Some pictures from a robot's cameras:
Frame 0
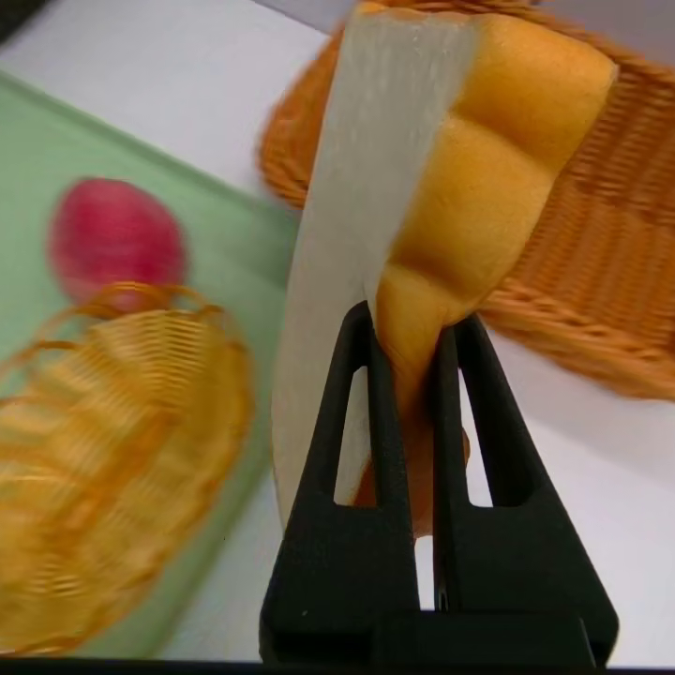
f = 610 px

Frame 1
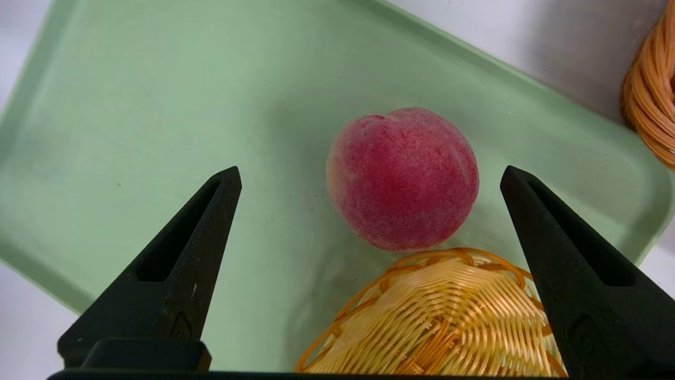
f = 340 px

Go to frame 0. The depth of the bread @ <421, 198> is 0.092 m.
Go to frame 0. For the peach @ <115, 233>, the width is 0.064 m.
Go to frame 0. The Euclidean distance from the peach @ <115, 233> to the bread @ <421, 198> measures 0.244 m.
